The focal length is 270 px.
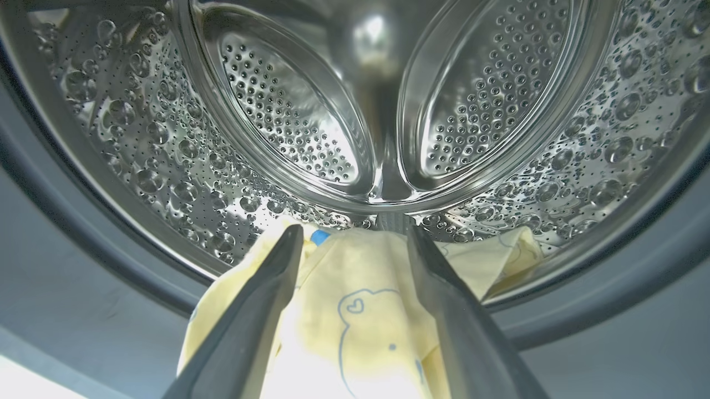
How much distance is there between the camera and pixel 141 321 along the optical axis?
0.134 meters

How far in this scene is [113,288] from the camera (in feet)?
0.440

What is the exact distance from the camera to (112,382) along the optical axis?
115 millimetres

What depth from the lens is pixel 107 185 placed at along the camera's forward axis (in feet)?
0.510

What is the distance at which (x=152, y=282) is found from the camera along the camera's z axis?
5.94 inches

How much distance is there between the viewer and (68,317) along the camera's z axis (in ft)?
0.373

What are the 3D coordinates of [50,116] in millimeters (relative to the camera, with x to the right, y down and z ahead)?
(-150, -38, 128)

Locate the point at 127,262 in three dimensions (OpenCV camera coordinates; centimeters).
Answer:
(-12.5, 3.9, 14.8)

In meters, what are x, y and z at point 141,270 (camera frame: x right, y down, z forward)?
(-0.119, 0.044, 0.151)

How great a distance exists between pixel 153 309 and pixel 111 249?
40 millimetres

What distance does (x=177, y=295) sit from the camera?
6.12 inches

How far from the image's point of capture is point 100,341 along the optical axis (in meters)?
0.118

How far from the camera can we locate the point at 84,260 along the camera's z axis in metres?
0.130

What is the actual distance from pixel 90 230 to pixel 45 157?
41 mm
